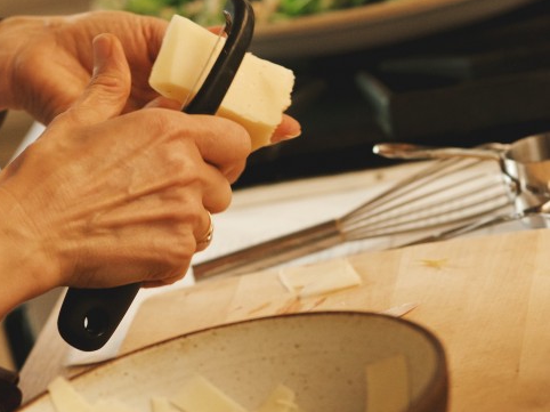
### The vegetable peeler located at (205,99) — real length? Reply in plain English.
Around 195 millimetres long.

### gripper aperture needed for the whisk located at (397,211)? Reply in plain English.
Approximately 62 millimetres.

